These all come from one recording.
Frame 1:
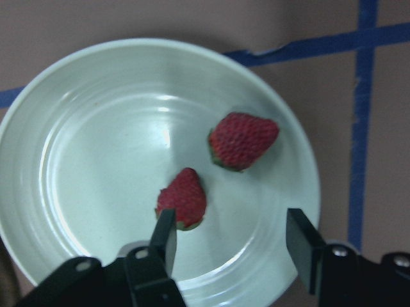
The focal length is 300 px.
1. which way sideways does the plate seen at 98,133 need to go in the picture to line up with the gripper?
right
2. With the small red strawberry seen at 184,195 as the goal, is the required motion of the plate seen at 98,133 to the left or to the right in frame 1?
right
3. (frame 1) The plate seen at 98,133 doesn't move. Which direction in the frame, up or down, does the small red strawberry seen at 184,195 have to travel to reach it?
up
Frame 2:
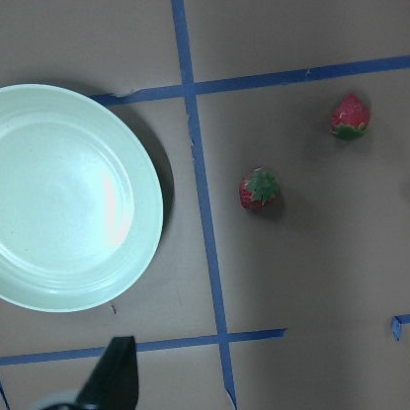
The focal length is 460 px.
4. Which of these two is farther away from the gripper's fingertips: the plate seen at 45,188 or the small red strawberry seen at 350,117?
the plate
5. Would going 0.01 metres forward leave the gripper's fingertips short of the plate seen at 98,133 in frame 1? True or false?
true
